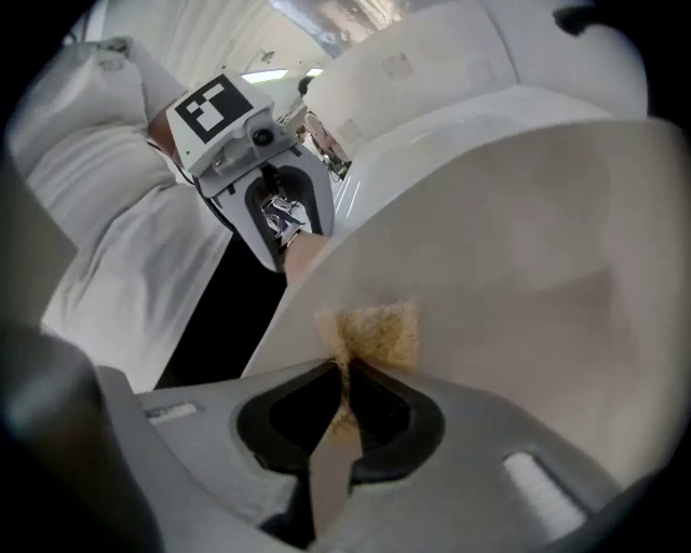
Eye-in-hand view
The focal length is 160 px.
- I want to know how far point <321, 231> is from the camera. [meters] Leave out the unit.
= 0.151
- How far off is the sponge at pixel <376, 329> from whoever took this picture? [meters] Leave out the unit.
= 0.116
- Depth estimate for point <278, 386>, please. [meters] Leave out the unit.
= 0.061
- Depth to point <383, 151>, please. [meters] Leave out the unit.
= 0.276
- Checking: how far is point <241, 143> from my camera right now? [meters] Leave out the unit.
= 0.104
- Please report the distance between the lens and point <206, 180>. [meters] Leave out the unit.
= 0.111
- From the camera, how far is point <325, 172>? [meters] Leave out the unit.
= 0.143
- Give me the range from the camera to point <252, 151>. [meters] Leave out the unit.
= 0.113
